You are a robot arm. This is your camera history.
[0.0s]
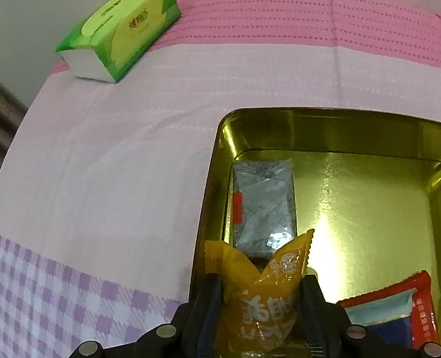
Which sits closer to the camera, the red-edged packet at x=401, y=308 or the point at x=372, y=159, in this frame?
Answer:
the red-edged packet at x=401, y=308
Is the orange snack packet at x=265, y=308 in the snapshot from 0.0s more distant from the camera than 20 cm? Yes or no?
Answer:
no
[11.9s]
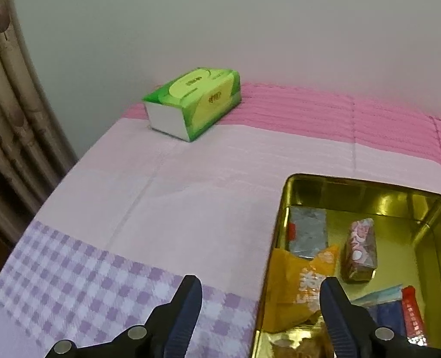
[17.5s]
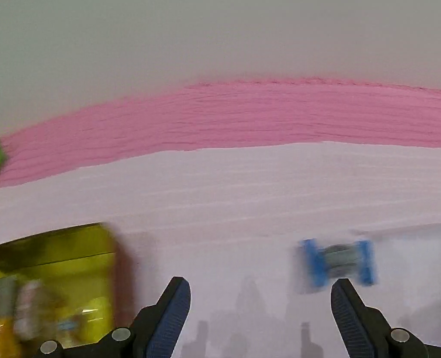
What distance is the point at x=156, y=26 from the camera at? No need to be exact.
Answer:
32 cm
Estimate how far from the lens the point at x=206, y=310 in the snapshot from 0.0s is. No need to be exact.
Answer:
9 cm
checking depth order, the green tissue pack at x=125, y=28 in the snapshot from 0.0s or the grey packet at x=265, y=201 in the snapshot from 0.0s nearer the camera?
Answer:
the grey packet
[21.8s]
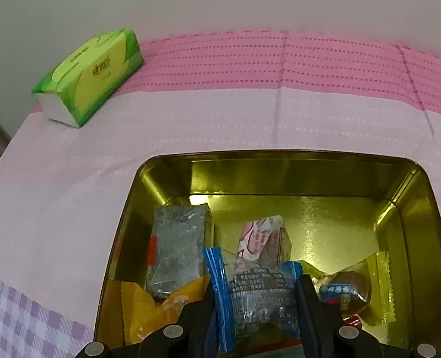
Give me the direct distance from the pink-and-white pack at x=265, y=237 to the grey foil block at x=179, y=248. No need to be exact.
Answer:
5 cm
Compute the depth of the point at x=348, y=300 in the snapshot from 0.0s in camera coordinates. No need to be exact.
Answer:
13 cm
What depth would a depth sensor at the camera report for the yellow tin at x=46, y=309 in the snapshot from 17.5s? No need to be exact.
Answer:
17 cm
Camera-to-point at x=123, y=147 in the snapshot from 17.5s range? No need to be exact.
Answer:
32 cm
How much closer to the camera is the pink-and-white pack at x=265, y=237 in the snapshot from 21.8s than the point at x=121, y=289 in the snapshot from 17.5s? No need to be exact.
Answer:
3 cm
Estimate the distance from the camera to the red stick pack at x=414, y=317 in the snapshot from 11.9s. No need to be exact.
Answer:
15 cm
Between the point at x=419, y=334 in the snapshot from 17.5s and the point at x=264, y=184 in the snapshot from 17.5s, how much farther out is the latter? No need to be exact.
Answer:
12 cm
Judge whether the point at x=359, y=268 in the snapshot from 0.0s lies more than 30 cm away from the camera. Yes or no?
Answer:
no
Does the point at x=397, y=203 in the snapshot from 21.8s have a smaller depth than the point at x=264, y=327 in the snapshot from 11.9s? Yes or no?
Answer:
yes
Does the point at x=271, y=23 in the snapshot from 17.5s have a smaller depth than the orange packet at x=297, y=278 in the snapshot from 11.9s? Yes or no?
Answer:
no
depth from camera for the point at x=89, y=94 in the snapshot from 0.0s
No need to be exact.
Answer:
28 cm
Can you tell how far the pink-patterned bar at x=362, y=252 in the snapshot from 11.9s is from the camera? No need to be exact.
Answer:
19 cm
